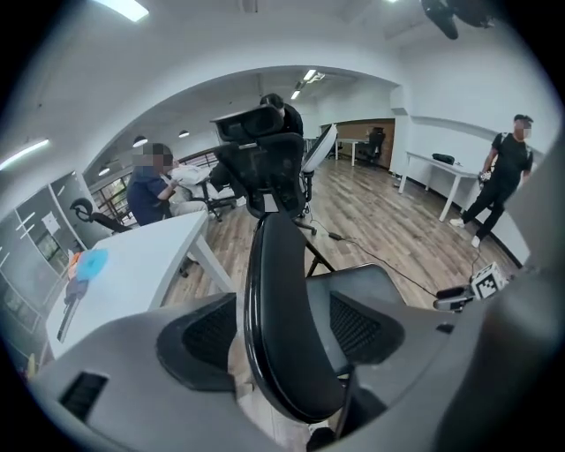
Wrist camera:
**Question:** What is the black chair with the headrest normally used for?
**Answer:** Sitting at a desk

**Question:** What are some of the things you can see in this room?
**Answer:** Office chairs, white tables, people, ceiling lights, cables

**Question:** Estimate how far from the lens the backrest seen at <281, 301> is. A rough figure will do.
**Answer:** 7 inches.

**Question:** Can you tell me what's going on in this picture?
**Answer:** A wide-angle view shows a bright office-like room with a wood-look floor, black office chairs, white tables and a few people, with gripper parts in the foreground.

